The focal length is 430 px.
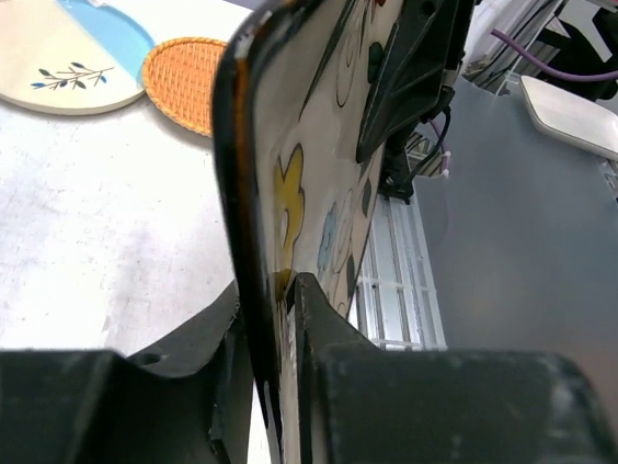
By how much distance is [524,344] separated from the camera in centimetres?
48.9

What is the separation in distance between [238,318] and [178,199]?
35.2cm

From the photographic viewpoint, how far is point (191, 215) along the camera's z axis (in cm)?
42.2

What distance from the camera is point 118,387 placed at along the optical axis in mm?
40

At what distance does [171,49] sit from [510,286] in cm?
50.7

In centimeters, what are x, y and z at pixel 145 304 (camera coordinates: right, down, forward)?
(-13.8, 6.1, 35.7)

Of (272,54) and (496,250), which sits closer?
(272,54)

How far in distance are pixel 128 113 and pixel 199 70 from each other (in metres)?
0.115

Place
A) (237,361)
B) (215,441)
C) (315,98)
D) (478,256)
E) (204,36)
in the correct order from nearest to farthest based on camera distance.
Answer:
(215,441) → (237,361) → (315,98) → (478,256) → (204,36)

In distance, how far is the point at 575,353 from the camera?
0.510m

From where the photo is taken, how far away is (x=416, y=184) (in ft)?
1.895

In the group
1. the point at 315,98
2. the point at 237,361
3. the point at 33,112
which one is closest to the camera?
the point at 237,361

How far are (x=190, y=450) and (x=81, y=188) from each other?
0.395m

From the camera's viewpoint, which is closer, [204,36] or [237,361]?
[237,361]

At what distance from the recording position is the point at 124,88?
0.474 metres

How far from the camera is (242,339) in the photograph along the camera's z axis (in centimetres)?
9.9

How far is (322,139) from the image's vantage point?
14.3 cm

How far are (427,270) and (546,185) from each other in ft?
1.092

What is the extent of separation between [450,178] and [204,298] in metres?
0.399

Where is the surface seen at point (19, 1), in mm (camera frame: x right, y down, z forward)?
(-341, -271, 489)

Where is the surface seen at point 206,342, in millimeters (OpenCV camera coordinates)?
(-20, 22, 84)

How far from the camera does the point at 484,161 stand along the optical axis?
66.9 cm

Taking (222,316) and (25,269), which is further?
(25,269)
